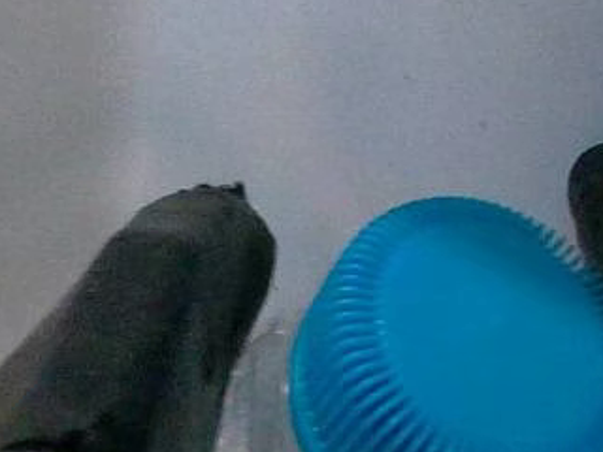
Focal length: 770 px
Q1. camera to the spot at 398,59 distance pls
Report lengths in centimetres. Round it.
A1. It's about 11 cm away.

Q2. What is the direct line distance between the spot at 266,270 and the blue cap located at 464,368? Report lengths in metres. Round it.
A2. About 0.03 m.

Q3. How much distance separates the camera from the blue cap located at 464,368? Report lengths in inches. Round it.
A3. Roughly 3 in from the viewpoint.

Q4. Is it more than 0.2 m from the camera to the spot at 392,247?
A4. No

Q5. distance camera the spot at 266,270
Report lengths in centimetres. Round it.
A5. Depth: 9 cm.

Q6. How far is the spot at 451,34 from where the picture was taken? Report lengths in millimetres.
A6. I'd say 108 mm.

